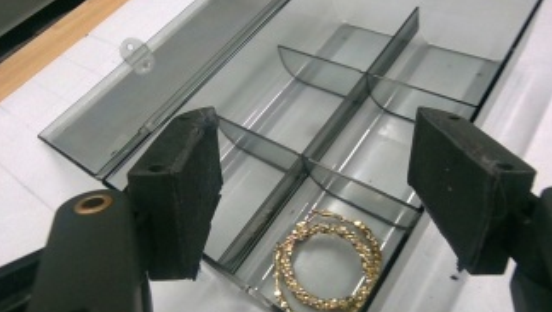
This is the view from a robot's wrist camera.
<question>What's the range from the camera to the spot at column 196, row 91? Report lengths in cm. Tell me briefly.</question>
<answer>It's roughly 18.5 cm from the lens.</answer>
<question>What's the range from the camera to the box at column 481, row 50? Report lengths in cm. Tell me briefly.</question>
<answer>It's roughly 20.7 cm from the lens.</answer>
<question>What's the range from the camera to the spot at column 183, row 196? Report lengths in cm. Tell me briefly.</question>
<answer>It's roughly 7.7 cm from the lens.</answer>
<question>What's the range from the camera to the spot at column 123, row 283? Report lengths in cm. Tell me briefly.</question>
<answer>It's roughly 5.6 cm from the lens.</answer>
<question>What's the range from the camera to the spot at column 271, row 91? Report lengths in cm. Tell me briefly.</question>
<answer>It's roughly 22.8 cm from the lens.</answer>
<question>What's the range from the camera to the spot at column 227, row 213? Report lengths in cm. Tell me briefly.</question>
<answer>It's roughly 18.8 cm from the lens.</answer>
<question>how far the box at column 481, row 50 from the spot at column 227, row 213
Report lengths in cm. Tell me briefly.</question>
<answer>Approximately 17.0 cm.</answer>
